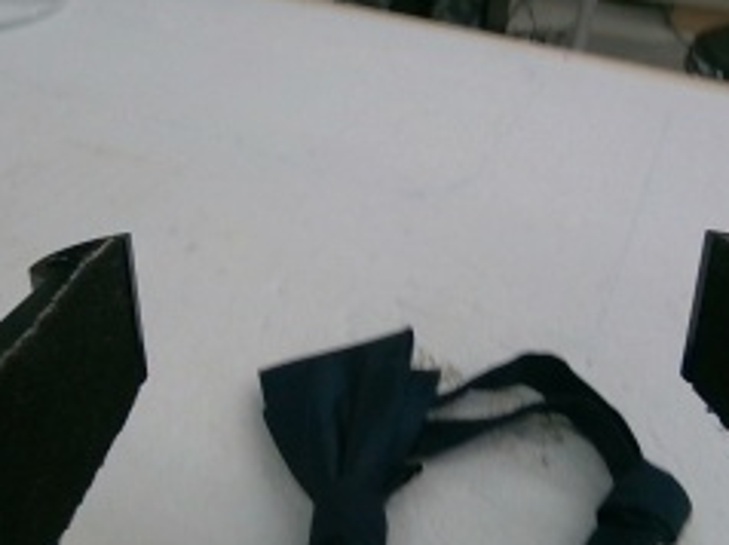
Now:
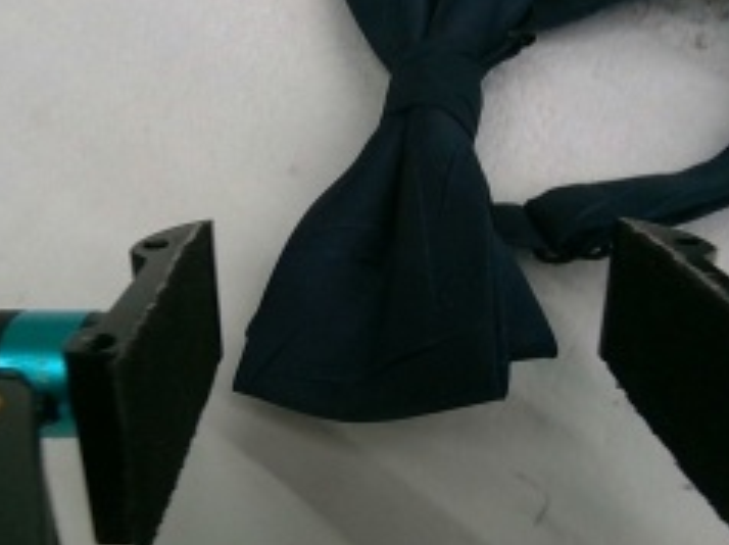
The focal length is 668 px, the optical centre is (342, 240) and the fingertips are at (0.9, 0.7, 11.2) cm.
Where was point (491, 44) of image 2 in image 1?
[390, 477]
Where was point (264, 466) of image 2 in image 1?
out of view
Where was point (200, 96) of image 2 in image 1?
[144, 523]
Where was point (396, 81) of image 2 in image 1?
[319, 513]
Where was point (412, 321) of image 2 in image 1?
out of view
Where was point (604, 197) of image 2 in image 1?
out of view
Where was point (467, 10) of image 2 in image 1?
[369, 453]
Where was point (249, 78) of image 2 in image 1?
[189, 504]
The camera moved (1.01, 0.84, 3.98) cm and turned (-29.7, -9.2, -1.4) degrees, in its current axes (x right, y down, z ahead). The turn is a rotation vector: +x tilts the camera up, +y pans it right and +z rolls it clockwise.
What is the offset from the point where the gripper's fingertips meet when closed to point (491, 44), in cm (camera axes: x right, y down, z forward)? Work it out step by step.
In image 1: (390, 477)
Lens distortion: small
With the camera's turn undone = (390, 477) rotated by (29.7, 9.2, 1.4) degrees = (496, 123)
Parallax in y = 123 - 44 = 79 px
Pixels from centre = 123 - 240 = -117 px
Depth = (focal length × move down - pixels from centre × move ahead) / parallax = (668 × 0.84 - (-117) × 3.98) / 79 = (561.12 - (-465.66)) / 79 = 1026.78 / 79 = 13.0 cm
Right of the camera = (x - centre x) × depth / focal length = (491 - 342) × 13.0 / 668 = 2.9 cm
Down from the camera = (y - centre y) × depth / focal length = (44 - 240) × 13.0 / 668 = -3.8 cm
From the fingertips = (right, down, depth) - fingertips = (2.9, -3.8, 13.0) - (0.9, 0.7, 11.2) = (2.0, -4.5, 1.8) cm
Is that point where the fingertips would close? no
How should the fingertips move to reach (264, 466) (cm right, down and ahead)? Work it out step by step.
In image 1: out of view, so can't triangulate
Estimated depth ≈ 11.8 cm
Right of the camera = (x - centre x) × depth / focal length = (264 - 342) × 11.8 / 668 = -1.4 cm
Down from the camera = (y - centre y) × depth / focal length = (466 - 240) × 11.8 / 668 = 4.0 cm
From the fingertips = (right, down, depth) - fingertips = (-1.4, 4.0, 11.8) - (0.9, 0.7, 11.2) = (-2.3, 3.3, 0.6) cm
Is that point where the fingertips would close? no
